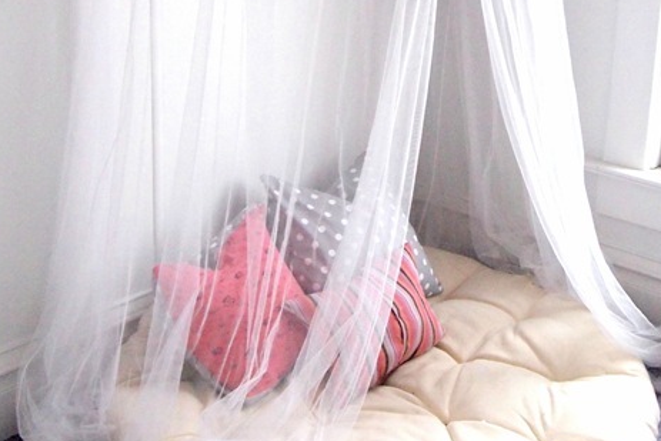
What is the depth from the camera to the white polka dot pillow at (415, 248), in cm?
265.0
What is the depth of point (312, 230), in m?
2.375
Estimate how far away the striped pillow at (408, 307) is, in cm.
245.7
